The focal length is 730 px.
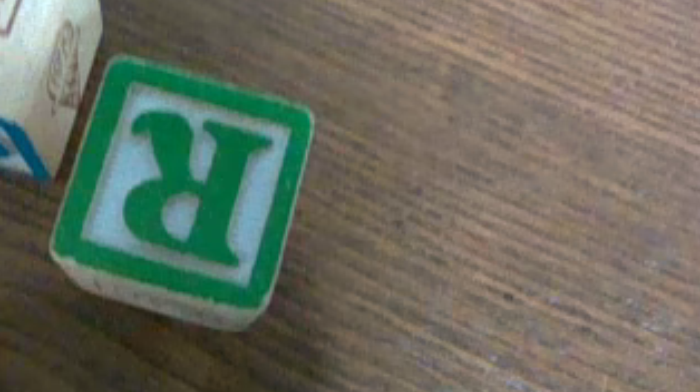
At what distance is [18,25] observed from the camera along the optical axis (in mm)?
96

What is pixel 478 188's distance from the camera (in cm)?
14.2

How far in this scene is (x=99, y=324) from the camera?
0.388 feet

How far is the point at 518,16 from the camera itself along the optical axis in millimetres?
154

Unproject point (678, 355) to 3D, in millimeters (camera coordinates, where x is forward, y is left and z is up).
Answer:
(143, -60, -30)

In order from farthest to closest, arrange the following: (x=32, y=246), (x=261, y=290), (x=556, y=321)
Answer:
(x=556, y=321), (x=32, y=246), (x=261, y=290)

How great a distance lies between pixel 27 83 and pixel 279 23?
58 mm

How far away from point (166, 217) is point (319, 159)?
0.154 ft

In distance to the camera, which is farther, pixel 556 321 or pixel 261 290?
pixel 556 321

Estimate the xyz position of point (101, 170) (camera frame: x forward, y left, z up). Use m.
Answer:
(0.093, 0.033, 0.003)

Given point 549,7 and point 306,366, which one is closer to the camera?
point 306,366

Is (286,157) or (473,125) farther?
(473,125)

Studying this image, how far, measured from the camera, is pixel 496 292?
138 mm

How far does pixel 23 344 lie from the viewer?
11.4 cm

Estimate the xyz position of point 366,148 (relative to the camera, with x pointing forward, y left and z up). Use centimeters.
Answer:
(13.9, -0.3, 0.9)

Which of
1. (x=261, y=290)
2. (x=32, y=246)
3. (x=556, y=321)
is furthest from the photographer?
(x=556, y=321)

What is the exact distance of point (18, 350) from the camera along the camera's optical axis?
114 millimetres

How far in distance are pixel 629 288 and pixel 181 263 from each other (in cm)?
9.0

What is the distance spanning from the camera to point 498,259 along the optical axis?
0.458 feet

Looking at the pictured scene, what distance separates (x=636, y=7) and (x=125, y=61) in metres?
0.11

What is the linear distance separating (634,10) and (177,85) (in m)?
0.10

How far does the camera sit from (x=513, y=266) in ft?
0.46
